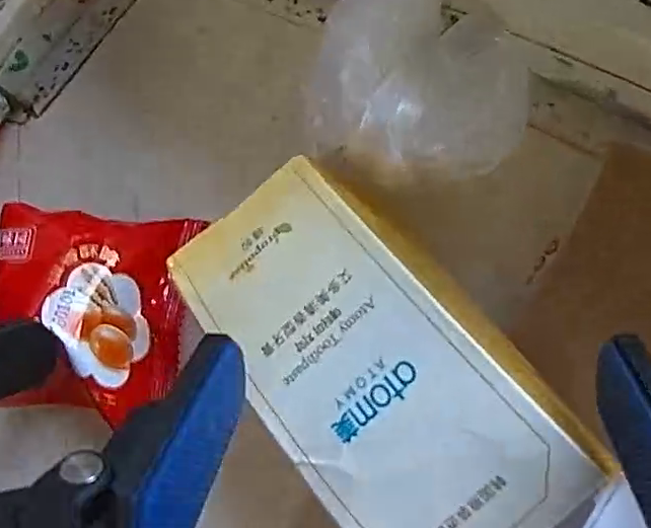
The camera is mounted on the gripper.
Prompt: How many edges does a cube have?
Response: A cube has 12 edges.

Prompt: Compared with the yellow box near (387, 385), is the spot at (476, 153) closer to the camera? (yes/no)
Response: no

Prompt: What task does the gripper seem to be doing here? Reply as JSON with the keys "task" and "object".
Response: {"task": "picking up or placing an item", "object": "toothpaste box"}

Prompt: Compare the depth of the spot at (439, 401) and the spot at (604, 106); which is closer to the camera?
Response: spot at (439, 401)

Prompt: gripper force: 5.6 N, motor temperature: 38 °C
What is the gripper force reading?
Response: 5.6 N

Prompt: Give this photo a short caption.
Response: Gripper reaching around a toothpaste box

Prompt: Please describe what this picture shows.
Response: A gripper with blue and black jaws is positioned around a pale box with gold edges, with a red snack-style packet to the left and a clear plastic bag behind it.

Prompt: Could you tell me how far apart the spot at (247, 50) and the yellow box near (387, 385) really are? Give it in inches.
Response: 6.1

Prompt: I need to know which is nearer the camera, the spot at (247, 50) or the spot at (26, 294).
Response: spot at (26, 294)

